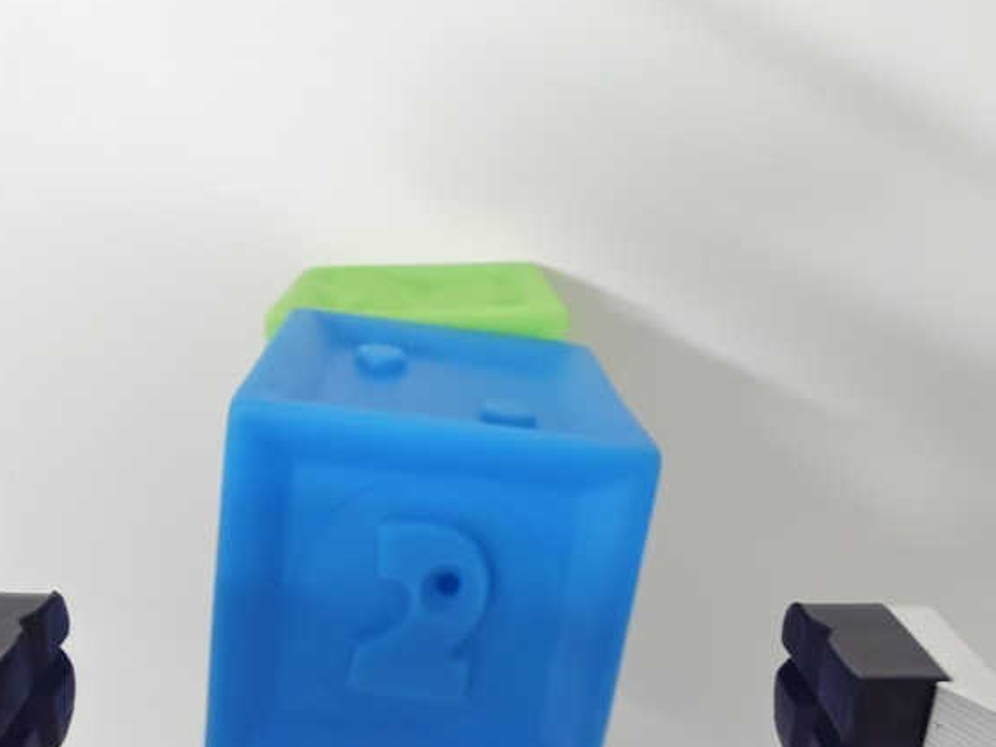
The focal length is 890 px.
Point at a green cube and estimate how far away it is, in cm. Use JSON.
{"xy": [427, 300], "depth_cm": 17.3}
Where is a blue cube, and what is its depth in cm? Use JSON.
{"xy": [439, 491], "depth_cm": 11.2}
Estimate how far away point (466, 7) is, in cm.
18.6
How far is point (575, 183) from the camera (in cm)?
19.5
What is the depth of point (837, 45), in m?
0.19
